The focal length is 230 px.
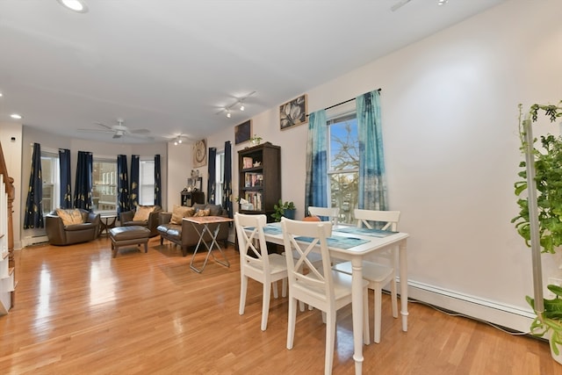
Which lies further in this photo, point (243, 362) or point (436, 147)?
point (436, 147)

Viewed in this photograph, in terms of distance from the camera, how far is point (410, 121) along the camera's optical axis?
2.53 m

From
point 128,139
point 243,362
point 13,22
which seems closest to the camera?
point 243,362

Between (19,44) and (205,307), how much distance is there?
10.6 feet

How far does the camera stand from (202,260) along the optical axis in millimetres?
3971

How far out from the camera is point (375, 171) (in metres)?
2.71

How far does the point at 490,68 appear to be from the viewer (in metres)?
2.05

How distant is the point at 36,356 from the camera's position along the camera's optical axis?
5.40 ft

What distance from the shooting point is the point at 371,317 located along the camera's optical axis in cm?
212

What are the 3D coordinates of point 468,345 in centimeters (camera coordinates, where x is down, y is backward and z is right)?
(118, -175, 140)

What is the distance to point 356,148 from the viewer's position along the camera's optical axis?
3.11 metres

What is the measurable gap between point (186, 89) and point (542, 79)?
384 cm

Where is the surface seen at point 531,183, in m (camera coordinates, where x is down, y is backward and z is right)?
(-0.03, -1.50, 1.61)

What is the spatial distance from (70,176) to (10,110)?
2378mm

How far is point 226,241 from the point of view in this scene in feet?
15.4

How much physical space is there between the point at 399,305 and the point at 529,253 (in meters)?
1.17

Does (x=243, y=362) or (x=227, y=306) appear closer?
(x=243, y=362)

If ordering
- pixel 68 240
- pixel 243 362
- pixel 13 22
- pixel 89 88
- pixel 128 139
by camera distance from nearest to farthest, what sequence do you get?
pixel 243 362 < pixel 13 22 < pixel 89 88 < pixel 68 240 < pixel 128 139

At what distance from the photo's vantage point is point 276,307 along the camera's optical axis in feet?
7.68

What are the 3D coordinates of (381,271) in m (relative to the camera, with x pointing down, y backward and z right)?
(0.68, -1.90, 0.82)

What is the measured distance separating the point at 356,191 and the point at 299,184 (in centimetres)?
93

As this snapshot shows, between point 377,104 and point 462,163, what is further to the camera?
point 377,104

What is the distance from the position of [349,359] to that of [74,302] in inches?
110
